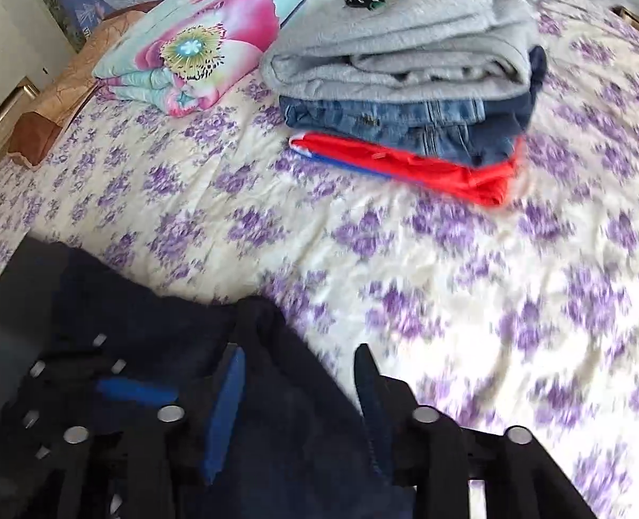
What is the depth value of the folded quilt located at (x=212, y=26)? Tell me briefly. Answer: Somewhere near 371 millimeters.
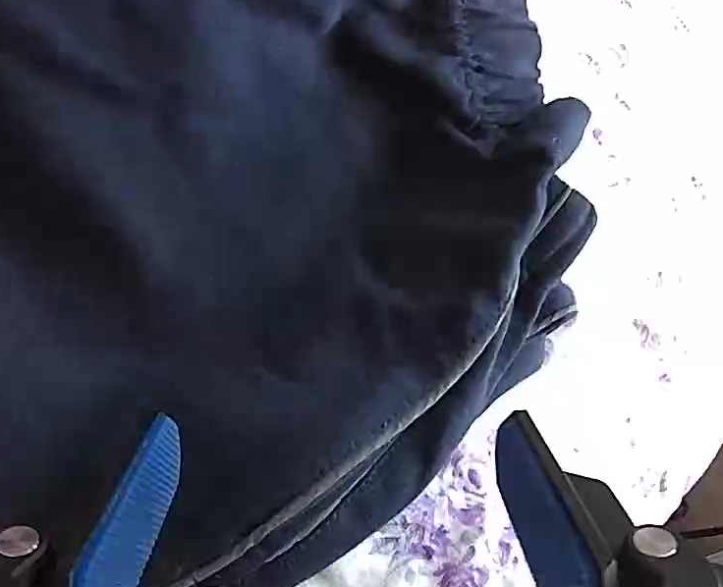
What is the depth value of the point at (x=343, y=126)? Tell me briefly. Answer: Somewhere near 204 millimeters.
